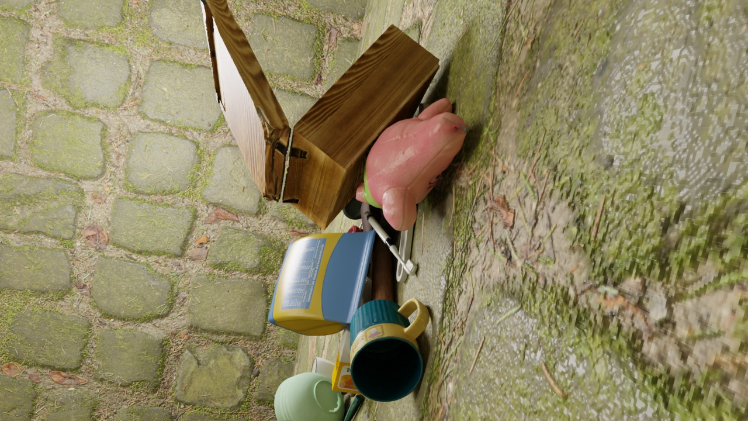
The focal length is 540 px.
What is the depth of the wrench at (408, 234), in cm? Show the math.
Edges: (420, 104), (409, 276)
Physical size parallel to the image plane ~ 25.6 cm
Apparent size = sqrt((420 - 409)**2 + (276 - 104)**2) = 172 px
Distance from the camera = focal length * physical size / apparent size = 540 * 25.6 / 172 = 80.4 cm
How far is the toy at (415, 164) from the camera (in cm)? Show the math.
Edges: (447, 98), (379, 207)
Physical size parallel to the image plane ~ 16.1 cm
Apparent size = sqrt((447 - 379)**2 + (207 - 98)**2) = 128 px
Distance from the camera = focal length * physical size / apparent size = 540 * 16.1 / 128 = 67.9 cm
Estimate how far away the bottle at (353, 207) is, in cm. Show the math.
Edges: (354, 197), (354, 219)
Physical size parallel to the image plane ~ 5.1 cm
Apparent size = 219 - 197 = 22 px
Distance from the camera = focal length * physical size / apparent size = 540 * 5.1 / 22 = 125.2 cm
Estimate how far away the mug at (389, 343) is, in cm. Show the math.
Edges: (386, 300), (386, 402)
Physical size parallel to the image plane ~ 12.3 cm
Apparent size = 402 - 300 = 102 px
Distance from the camera = focal length * physical size / apparent size = 540 * 12.3 / 102 = 65.1 cm
